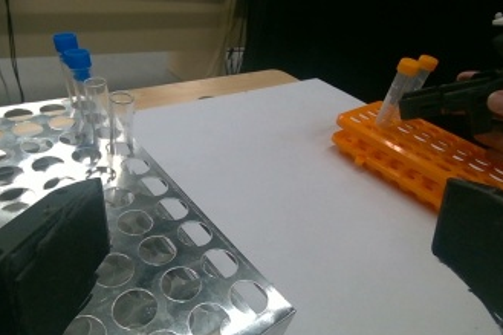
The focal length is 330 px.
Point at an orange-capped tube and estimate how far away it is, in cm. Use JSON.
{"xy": [402, 81], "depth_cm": 36.7}
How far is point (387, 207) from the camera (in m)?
0.365
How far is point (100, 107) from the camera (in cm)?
23.5
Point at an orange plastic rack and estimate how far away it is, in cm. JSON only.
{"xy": [418, 156], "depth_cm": 36.8}
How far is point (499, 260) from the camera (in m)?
0.073
